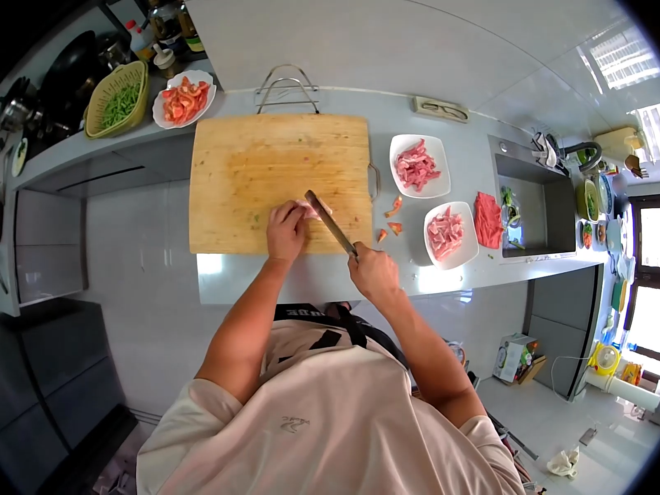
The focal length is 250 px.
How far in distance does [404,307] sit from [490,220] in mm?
485

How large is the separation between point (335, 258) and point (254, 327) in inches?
12.35

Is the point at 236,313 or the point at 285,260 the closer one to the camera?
the point at 236,313

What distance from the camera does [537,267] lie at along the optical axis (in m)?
1.526

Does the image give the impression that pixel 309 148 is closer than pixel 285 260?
No

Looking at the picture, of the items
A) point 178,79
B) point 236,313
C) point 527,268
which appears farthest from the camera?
point 527,268

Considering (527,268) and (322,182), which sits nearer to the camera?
(322,182)

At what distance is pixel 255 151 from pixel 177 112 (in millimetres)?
263

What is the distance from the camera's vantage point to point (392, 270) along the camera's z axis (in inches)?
18.54

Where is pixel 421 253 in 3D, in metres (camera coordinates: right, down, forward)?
(0.247, 0.015, 0.652)

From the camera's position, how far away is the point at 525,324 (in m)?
1.581

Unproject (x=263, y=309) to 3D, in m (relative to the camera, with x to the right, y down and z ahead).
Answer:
(-0.113, 0.106, 0.418)

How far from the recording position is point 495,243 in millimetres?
677

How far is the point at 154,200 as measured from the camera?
1413mm

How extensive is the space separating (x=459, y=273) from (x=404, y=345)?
6.986 ft

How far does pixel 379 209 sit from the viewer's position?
0.637m

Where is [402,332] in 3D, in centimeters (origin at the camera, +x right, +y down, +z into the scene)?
(12.6, 14.5, 40.7)

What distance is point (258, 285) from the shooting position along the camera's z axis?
1.531ft

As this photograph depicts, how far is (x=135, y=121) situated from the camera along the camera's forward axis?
49.4 cm

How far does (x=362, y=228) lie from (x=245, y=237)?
28.0cm

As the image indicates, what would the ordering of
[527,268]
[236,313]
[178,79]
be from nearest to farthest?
1. [236,313]
2. [178,79]
3. [527,268]

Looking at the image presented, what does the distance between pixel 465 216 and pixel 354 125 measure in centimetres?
38.7

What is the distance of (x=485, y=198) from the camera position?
677 millimetres
